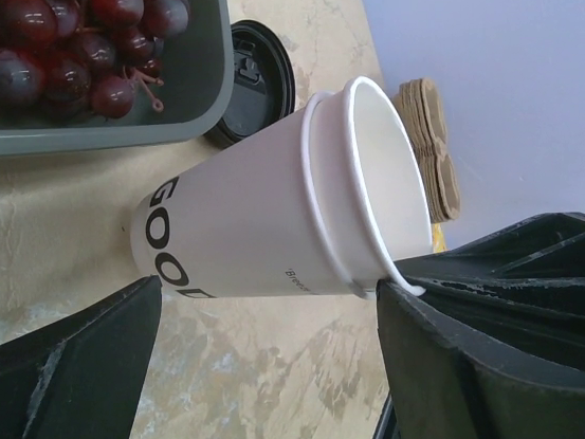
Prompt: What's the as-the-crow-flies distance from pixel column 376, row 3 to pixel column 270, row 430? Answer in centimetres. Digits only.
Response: 65.7

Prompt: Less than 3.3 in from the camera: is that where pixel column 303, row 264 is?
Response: No.

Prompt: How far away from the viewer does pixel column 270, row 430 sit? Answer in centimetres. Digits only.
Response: 32.7

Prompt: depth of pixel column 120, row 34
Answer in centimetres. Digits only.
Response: 18.2

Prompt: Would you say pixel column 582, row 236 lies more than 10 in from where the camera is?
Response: No.

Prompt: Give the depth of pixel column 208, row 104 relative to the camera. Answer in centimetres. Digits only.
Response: 22.5

